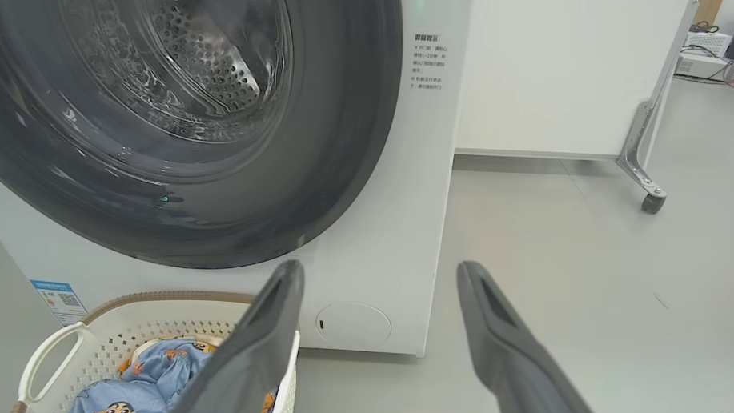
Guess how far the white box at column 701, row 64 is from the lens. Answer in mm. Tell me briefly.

The white box at column 701, row 64 is at a depth of 2242 millimeters.

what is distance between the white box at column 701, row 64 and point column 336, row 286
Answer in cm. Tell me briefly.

Straight-line distance, the white box at column 701, row 64 to point column 336, row 286: 267.3 centimeters.

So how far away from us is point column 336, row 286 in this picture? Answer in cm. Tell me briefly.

In this image, the depth of point column 336, row 286 is roughly 52.0 centimeters.

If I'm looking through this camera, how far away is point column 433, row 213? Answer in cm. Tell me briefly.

Relative to the camera, point column 433, row 213 sits at a depth of 45.2 centimeters.

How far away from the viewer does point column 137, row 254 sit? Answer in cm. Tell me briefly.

Measured from the camera, point column 137, row 254 is 46.2 centimeters away.

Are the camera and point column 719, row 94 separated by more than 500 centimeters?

nope

